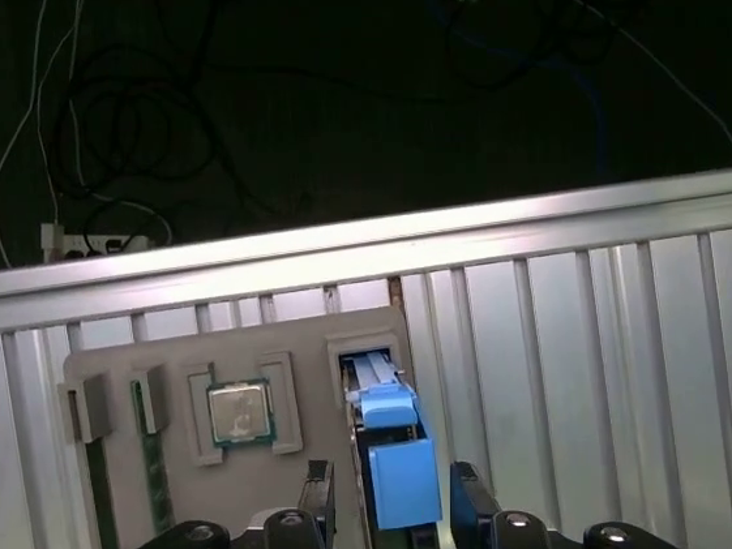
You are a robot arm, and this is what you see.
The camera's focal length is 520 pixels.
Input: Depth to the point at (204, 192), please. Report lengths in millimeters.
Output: 1134 millimeters
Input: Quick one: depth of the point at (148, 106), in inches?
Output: 44.6 inches
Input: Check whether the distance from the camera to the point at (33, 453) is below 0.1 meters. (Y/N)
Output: N
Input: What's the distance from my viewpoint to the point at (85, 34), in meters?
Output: 1.130 meters
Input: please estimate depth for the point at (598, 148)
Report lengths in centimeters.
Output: 116.5 centimeters
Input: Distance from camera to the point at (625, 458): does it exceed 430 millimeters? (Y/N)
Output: N
